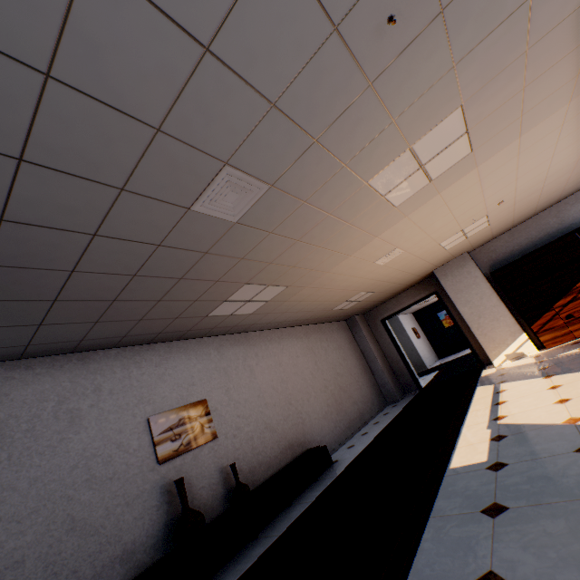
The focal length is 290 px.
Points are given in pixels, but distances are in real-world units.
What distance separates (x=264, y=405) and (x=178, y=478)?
2083 millimetres

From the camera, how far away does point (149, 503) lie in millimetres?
3543

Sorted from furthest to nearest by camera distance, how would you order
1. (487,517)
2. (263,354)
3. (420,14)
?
(263,354), (487,517), (420,14)

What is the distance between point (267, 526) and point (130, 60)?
506cm

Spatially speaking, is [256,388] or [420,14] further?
[256,388]

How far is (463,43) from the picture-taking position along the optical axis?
1.97 metres

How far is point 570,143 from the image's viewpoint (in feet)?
13.9

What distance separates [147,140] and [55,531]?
3.80m

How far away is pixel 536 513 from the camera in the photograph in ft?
6.76

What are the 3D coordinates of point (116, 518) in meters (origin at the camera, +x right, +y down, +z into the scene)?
(-1.95, 2.57, 3.26)

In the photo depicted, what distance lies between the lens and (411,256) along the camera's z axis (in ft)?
20.4

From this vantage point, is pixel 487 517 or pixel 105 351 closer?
pixel 487 517

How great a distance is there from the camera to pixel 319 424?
21.2ft

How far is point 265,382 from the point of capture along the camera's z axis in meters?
5.95

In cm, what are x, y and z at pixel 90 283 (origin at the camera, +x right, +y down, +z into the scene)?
(-182, -6, 265)

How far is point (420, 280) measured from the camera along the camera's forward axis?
9.18m

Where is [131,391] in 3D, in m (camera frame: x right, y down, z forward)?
(-2.21, 1.41, 4.06)

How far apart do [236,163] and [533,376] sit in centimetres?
633

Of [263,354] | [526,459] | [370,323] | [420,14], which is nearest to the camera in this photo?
[420,14]

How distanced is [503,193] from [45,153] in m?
6.14

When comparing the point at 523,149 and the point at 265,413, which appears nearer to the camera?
the point at 523,149

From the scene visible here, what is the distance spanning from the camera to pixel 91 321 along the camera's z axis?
10.7ft

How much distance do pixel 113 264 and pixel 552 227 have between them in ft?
31.2
